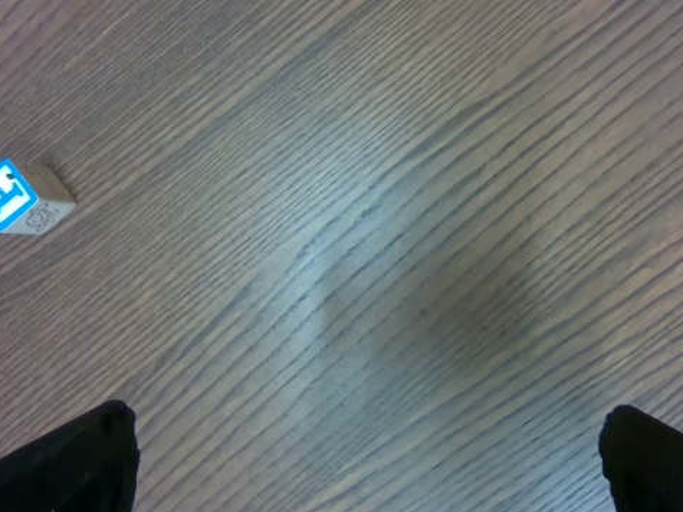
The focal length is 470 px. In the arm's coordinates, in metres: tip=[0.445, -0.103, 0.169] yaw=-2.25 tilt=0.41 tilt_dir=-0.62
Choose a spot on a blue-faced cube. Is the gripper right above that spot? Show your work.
Blue-faced cube: pixel (20, 199)
Where the gripper would land: (389, 312)
Gap right in the image ≈ -0.198 m
Gap up in the image ≈ 0.062 m
Image right, in the arm's axes = (cos(yaw), sin(yaw)) = (cos(-2.25), sin(-2.25)) = (-0.628, -0.778)
Image up, in the arm's axes = (-sin(yaw), cos(yaw)) = (0.778, -0.628)
Move = gap right × image right + gap up × image up = -0.198 × (-0.628, -0.778) + 0.062 × (0.778, -0.628) = (0.173, 0.115) m
New position = tip + move = (0.445, -0.103) + (0.173, 0.115) = (0.618, 0.012) m
Length of the move = √(0.173² + 0.115²) = 0.208 m
Lined up (within 0.02 m)? 0.208 ≥ 0.02, so no
